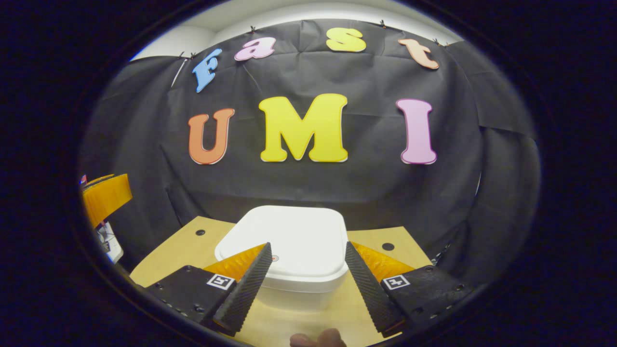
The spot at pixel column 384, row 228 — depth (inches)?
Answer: About 25.0 inches
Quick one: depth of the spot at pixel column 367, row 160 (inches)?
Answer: About 21.2 inches
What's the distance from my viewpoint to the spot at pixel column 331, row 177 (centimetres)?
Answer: About 57.7 centimetres
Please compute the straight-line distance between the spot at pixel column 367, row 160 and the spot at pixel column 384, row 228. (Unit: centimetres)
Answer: About 38.4 centimetres
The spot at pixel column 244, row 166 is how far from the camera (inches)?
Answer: About 23.8 inches
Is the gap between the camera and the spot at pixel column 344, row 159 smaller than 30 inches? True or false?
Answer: True
